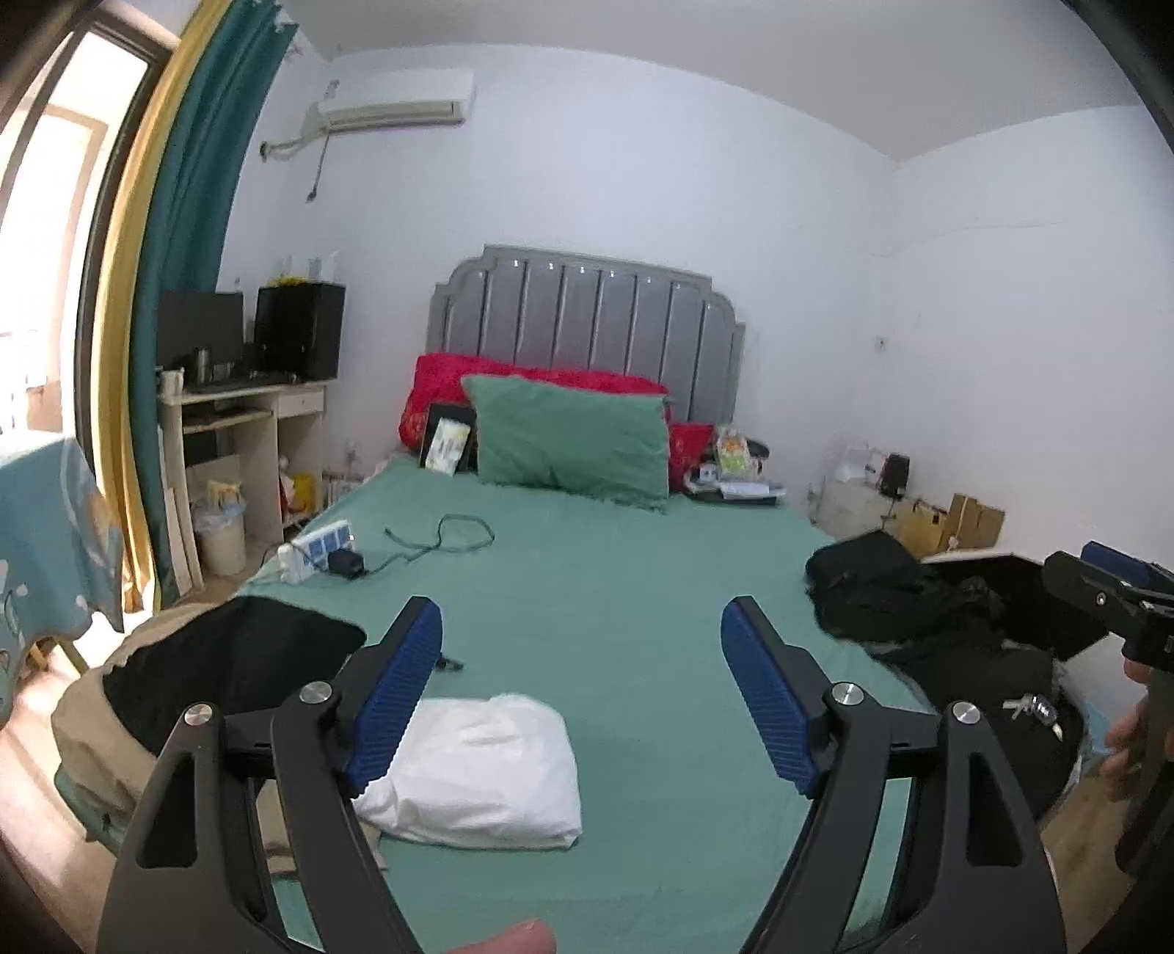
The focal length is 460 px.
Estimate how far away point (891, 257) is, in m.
2.036
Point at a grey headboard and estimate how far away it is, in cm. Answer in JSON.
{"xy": [519, 306], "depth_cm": 191.2}
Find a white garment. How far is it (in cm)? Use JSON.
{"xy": [483, 773], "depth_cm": 36.2}
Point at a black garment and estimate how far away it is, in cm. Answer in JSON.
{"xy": [250, 650], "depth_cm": 39.7}
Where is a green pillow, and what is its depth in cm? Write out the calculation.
Location: (540, 435)
Endpoints: (477, 428), (668, 453)
Apparent span = sqrt((668 - 477)^2 + (453 - 428)^2) = 193 px
Physical span: about 62.0 cm
Depth = focal length * physical span / apparent span = 460 * 62.0 / 193 = 147.8 cm
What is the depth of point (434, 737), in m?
0.404
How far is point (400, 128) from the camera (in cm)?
162.8
